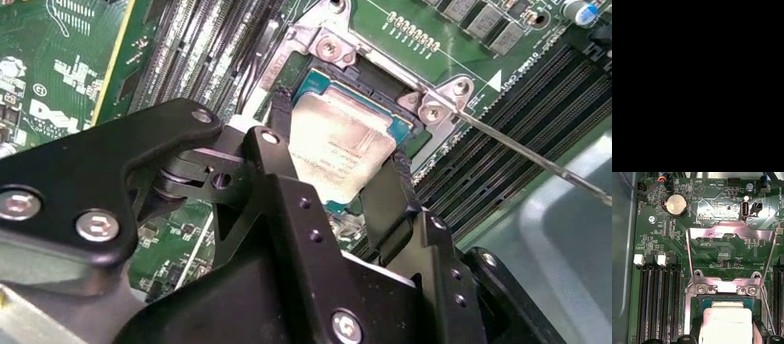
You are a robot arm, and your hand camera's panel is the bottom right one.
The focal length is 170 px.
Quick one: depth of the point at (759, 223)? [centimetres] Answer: approximately 16.2cm
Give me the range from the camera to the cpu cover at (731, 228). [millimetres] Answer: approximately 113mm
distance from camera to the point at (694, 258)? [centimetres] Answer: approximately 16.8cm
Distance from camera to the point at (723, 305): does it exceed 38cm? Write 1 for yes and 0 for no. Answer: 0
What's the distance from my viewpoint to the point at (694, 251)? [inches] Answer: approximately 6.6in
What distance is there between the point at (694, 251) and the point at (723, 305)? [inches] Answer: approximately 2.2in
